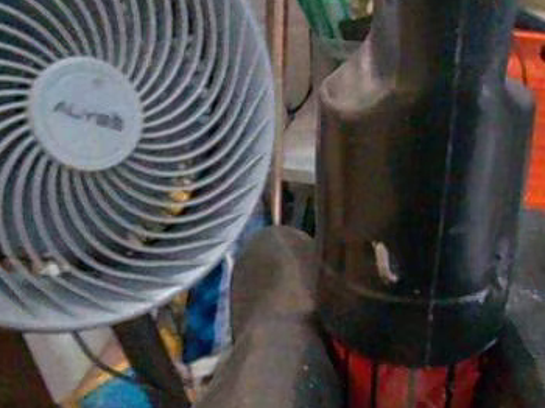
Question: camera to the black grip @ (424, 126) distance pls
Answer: 0.060 m

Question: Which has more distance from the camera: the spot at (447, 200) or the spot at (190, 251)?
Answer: The spot at (190, 251)

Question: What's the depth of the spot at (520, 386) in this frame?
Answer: 0.063 m

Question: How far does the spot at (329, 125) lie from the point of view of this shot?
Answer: 0.066 m

